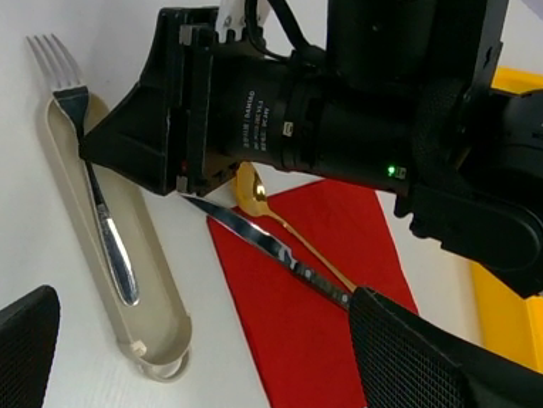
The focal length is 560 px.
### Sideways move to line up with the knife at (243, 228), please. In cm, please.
Looks like 2.8 cm to the right.

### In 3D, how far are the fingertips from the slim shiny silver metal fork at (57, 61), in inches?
11.3 in, roughly.

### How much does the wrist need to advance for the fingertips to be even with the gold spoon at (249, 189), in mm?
About 226 mm.

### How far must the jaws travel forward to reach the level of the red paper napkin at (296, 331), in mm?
Looks like 152 mm.

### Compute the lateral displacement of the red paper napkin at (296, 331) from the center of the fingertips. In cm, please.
7.2 cm to the right.

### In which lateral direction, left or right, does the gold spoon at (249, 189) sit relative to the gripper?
Easy: right.

